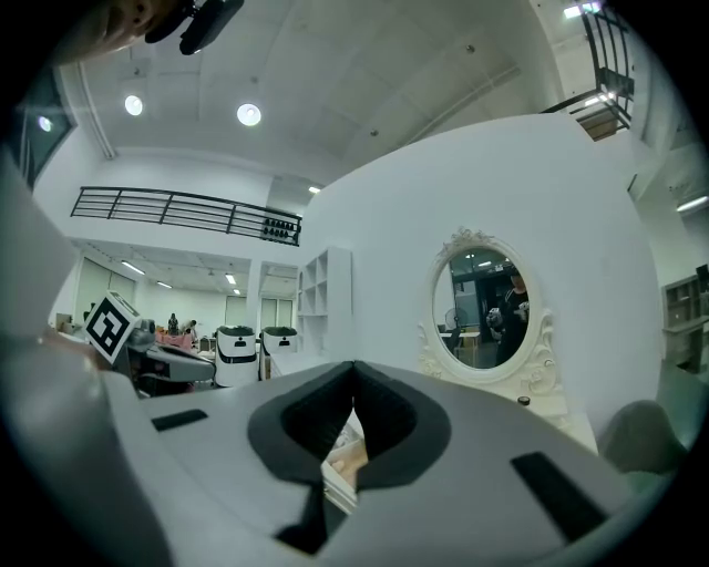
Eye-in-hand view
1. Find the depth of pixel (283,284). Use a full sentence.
The distance from the camera to pixel (283,284) is 497 centimeters.
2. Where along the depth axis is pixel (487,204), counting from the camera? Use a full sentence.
Pixel (487,204) lies at roughly 64 centimeters from the camera.
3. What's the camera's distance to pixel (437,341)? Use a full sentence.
The depth of pixel (437,341) is 77 centimeters.
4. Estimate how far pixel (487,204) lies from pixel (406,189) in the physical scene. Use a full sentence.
Pixel (406,189) and pixel (487,204) are 62 centimeters apart.
